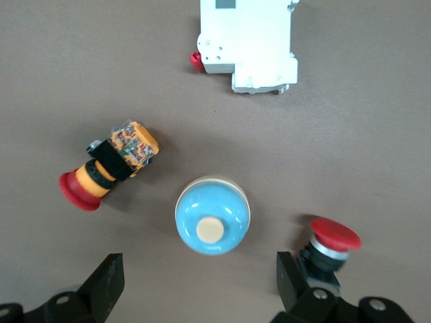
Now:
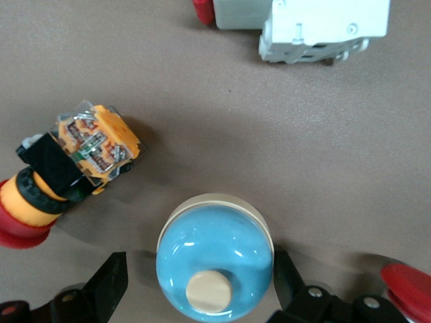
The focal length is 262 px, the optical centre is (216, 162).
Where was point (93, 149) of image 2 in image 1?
[133, 148]
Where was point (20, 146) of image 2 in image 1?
[88, 147]
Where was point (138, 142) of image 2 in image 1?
[157, 144]
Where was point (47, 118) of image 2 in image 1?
[98, 130]
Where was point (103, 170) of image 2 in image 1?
[138, 161]
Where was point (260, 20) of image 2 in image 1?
[231, 70]
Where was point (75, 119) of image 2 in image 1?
[122, 130]
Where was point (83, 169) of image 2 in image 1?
[126, 160]
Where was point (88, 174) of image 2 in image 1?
[129, 163]
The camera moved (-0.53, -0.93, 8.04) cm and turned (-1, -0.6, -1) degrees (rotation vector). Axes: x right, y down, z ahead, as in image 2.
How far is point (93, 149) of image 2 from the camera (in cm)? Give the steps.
In image 1: (133, 148)
Lens distortion: small
Corrected for the turn = (133, 148) rotated by (1, 0.6, 1) degrees = (136, 142)
Disparity in x = 136 - 93 = 43 px
Pixels from centre = 136 - 216 = -80 px
Depth = (focal length * move right - pixels from centre * move ahead) / disparity = (262 * (-0.53) - (-80) * 8.04) / 43 = (-138.86 - (-643.2)) / 43 = 504.34 / 43 = 11.7 cm
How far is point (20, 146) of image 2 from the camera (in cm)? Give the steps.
In image 1: (88, 147)
Lens distortion: small
Corrected for the turn = (88, 147) rotated by (1, 0.6, 1) degrees = (92, 140)
Disparity in x = 92 - 20 = 72 px
Pixels from centre = 92 - 216 = -124 px
Depth = (focal length * move right - pixels from centre * move ahead) / disparity = (262 * (-0.53) - (-124) * 8.04) / 72 = (-138.86 - (-996.96)) / 72 = 858.1 / 72 = 11.9 cm
